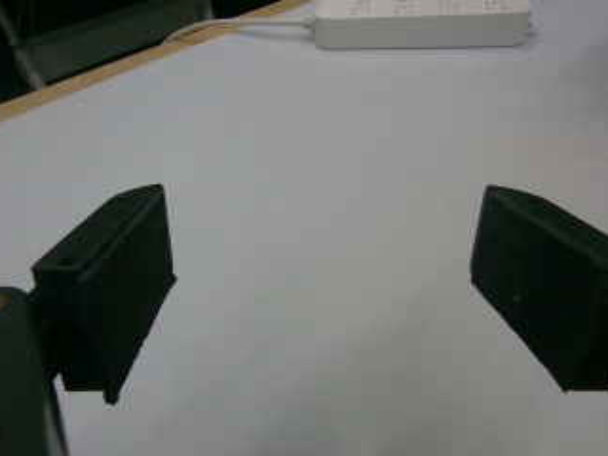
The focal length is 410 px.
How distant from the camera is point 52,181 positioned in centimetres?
30.2

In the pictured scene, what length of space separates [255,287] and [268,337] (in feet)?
0.102

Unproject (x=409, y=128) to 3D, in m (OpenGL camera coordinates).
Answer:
(0.080, 0.075, -0.314)

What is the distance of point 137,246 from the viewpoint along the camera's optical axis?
3.47 inches

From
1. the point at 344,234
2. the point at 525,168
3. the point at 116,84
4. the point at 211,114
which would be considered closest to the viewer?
the point at 344,234

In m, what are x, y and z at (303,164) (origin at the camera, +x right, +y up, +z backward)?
(-0.001, 0.045, -0.293)

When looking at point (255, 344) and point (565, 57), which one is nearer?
point (255, 344)

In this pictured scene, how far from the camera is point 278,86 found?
1.259ft

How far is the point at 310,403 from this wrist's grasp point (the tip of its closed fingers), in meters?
0.092

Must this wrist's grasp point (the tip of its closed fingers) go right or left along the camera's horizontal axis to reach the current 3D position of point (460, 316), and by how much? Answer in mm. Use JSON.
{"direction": "right", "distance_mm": 66}

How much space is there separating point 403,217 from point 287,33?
1.082 feet

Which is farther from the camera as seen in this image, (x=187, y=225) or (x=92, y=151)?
(x=92, y=151)

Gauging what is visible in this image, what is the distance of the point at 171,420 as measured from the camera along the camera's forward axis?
0.169m

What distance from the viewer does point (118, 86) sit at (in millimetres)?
410

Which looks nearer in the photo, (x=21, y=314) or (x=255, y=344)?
(x=21, y=314)

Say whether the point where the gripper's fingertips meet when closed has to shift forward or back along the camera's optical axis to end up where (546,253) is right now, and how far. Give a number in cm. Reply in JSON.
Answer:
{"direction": "back", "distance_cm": 2.9}

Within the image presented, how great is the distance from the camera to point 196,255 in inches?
9.34

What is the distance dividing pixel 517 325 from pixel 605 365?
0.060ft

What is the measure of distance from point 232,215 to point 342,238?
72 millimetres

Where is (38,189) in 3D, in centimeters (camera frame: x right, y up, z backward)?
(-19.5, 2.9, -29.7)

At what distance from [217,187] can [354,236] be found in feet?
0.341

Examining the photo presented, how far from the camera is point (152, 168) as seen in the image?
0.304 meters

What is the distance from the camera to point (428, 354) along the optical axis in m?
0.182

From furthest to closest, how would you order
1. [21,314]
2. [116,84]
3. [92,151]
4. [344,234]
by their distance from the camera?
[116,84], [92,151], [344,234], [21,314]

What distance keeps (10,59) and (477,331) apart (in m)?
1.652

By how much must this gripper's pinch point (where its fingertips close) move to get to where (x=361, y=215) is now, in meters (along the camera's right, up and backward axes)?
(0.028, 0.009, -0.137)

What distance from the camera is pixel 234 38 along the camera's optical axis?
0.479m
